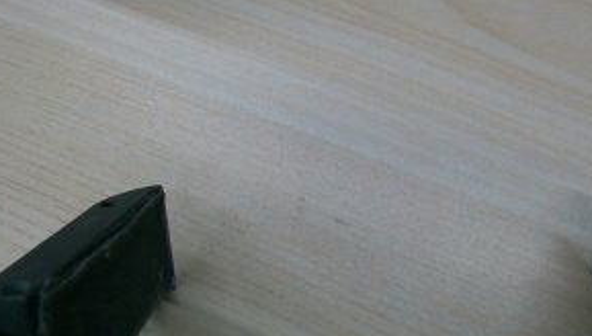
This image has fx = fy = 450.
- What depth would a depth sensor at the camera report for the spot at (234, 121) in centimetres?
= 12.3
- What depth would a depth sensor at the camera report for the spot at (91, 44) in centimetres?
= 13.9
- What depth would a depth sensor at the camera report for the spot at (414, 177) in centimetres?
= 11.1
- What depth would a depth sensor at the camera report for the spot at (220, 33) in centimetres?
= 13.7
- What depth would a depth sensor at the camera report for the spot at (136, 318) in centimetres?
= 7.7
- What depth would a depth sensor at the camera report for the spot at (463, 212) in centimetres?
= 10.5
